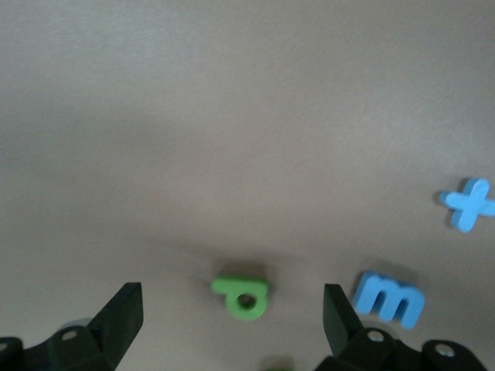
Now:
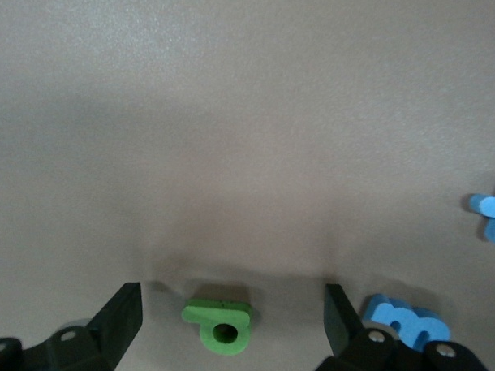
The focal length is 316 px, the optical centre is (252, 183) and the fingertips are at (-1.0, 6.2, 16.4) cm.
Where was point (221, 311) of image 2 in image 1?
[243, 284]
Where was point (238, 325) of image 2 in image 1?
[257, 295]
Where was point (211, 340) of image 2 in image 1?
[234, 308]
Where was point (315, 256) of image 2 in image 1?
[318, 241]
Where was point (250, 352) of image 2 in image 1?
[266, 318]
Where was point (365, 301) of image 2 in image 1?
[358, 275]
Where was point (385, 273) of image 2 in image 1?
[374, 254]
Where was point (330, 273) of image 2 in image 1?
[330, 255]
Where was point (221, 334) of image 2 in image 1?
[243, 303]
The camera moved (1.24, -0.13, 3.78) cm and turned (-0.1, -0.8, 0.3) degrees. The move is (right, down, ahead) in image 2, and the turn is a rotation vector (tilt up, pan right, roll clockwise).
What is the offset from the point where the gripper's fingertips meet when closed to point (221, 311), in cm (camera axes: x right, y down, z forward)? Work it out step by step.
In image 1: (243, 284)
Lens distortion: small
With the camera's turn undone = (243, 284) rotated by (0.1, 0.8, -0.3) degrees = (248, 283)
Parallax in y = 283 − 311 = -28 px
Pixels from centre = 283 − 183 = 100 px
Depth = (focal length × move down − pixels from centre × move ahead) / parallax = (316 × (-0.13) − 100 × 3.78) / (-28) = (-41.08 − 378) / (-28) = -419.08 / (-28) = 15.0 cm
Right of the camera = (x − centre x) × depth / focal length = (221 − 252) × 15.0 / 316 = -1.5 cm
Down from the camera = (y − centre y) × depth / focal length = (311 − 183) × 15.0 / 316 = 6.1 cm
From the fingertips = (right, down, depth) − fingertips = (-1.5, 6.1, 15.0) − (-1.0, 6.2, 16.4) = (-0.5, -0.1, -1.4) cm
Would closing now pinch that exact spot? yes
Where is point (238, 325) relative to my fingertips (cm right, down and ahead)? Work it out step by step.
In image 1: (257, 295)
Lens distortion: small
With the camera's turn undone = (257, 295) rotated by (0.1, 0.8, -0.3) degrees = (262, 294)
Parallax in y = 294 − 325 = -31 px
Pixels from centre = 294 − 183 = 111 px
Depth = (focal length × move down − pixels from centre × move ahead) / parallax = (316 × (-0.13) − 111 × 3.78) / (-31) = (-41.08 − 419.58) / (-31) = -460.66 / (-31) = 14.9 cm
Right of the camera = (x − centre x) × depth / focal length = (238 − 252) × 14.9 / 316 = -0.7 cm
Down from the camera = (y − centre y) × depth / focal length = (325 − 183) × 14.9 / 316 = 6.7 cm
From the fingertips = (right, down, depth) − fingertips = (-0.7, 6.7, 14.9) − (-1.0, 6.2, 16.4) = (0.3, 0.5, -1.5) cm
Would closing now pinch that exact spot? yes
